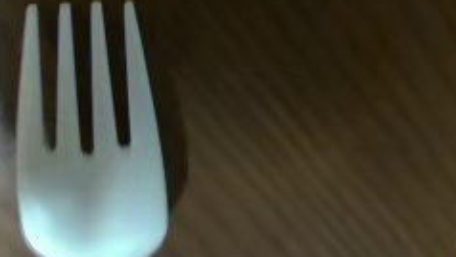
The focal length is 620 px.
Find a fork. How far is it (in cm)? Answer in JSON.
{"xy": [92, 196], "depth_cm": 11.0}
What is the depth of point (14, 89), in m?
0.110
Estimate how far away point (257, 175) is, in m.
0.123
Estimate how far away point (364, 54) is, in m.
0.112
